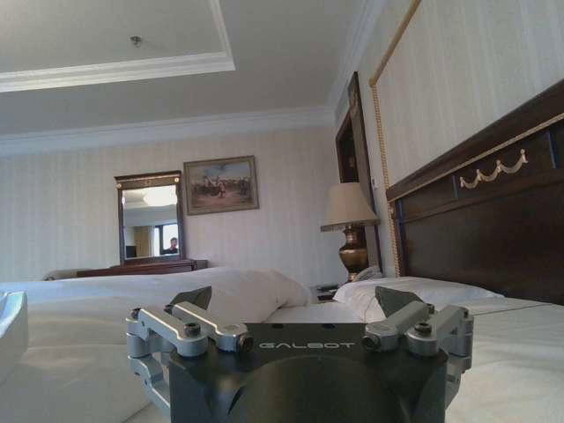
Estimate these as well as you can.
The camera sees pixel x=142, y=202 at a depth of 12.4 feet.
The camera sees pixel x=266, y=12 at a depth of 7.7 feet.
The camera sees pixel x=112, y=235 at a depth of 12.3 feet.
